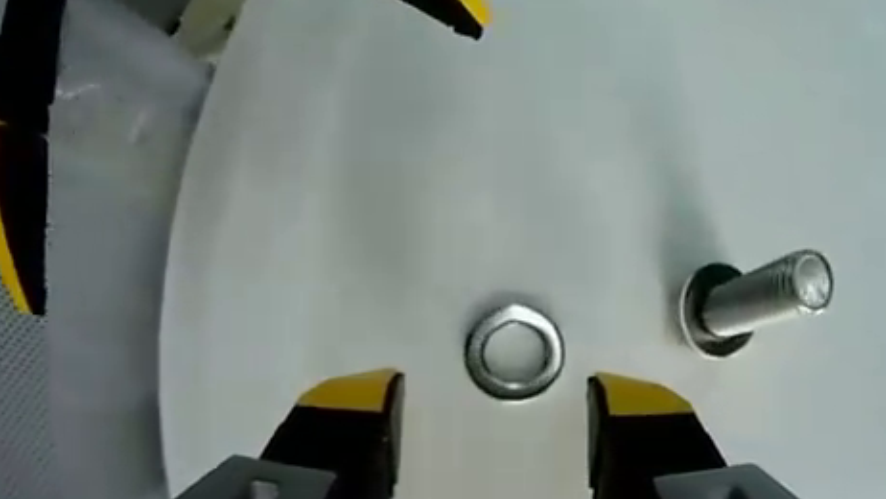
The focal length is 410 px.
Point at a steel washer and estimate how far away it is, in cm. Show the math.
Location: (514, 350)
Opposite edges: (479, 388), (549, 318)
Span in pixels = sqrt((549 - 479)^2 + (388 - 318)^2) = 99 px
True span: about 3.4 cm
Distance from the camera = focal length * true span / span in pixels = 410 * 3.4 / 99 = 14.1 cm
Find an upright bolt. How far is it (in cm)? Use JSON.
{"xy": [756, 300], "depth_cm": 9.0}
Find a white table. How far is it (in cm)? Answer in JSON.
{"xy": [654, 58], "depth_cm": 18.1}
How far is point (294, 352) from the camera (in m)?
0.13
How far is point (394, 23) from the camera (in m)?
0.19
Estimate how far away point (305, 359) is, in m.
0.13
